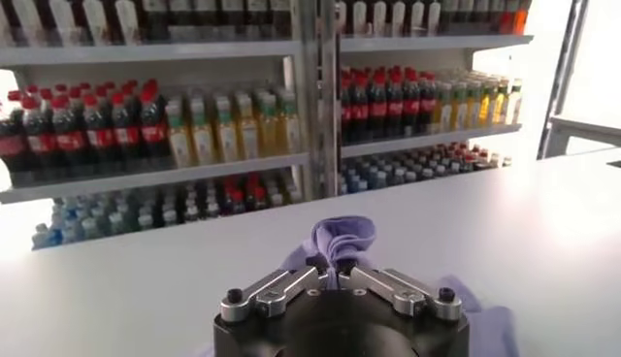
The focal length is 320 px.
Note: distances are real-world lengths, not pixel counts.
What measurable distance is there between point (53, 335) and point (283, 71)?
1151 mm

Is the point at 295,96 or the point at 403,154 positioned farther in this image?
the point at 403,154

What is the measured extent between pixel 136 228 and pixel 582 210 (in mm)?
1152

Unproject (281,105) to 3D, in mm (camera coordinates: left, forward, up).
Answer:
(95, 1062, 260)

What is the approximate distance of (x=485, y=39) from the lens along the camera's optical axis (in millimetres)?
1215

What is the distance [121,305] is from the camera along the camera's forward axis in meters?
0.365

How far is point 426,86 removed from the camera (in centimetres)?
118.5

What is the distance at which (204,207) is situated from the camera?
3.663ft

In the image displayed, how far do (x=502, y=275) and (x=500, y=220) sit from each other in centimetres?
14.7

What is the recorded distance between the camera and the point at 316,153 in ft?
3.449

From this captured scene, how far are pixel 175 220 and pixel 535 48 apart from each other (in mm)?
1667

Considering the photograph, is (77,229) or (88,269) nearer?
(88,269)

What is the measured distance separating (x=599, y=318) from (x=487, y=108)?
3.765 ft

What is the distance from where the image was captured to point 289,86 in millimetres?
1275

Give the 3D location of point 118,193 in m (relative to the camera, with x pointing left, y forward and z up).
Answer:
(0.673, 1.117, -0.034)

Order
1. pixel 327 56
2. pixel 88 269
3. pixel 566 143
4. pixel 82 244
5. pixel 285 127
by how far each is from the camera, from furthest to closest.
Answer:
pixel 566 143 > pixel 285 127 > pixel 327 56 > pixel 82 244 > pixel 88 269

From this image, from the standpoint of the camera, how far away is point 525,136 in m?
1.511

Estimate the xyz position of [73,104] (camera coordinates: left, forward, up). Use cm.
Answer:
(67.9, 90.7, 22.7)

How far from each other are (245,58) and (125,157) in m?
0.598

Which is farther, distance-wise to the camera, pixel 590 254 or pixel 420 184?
pixel 420 184

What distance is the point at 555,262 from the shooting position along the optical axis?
0.418m

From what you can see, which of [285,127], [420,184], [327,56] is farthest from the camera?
[285,127]

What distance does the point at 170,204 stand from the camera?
109.9cm
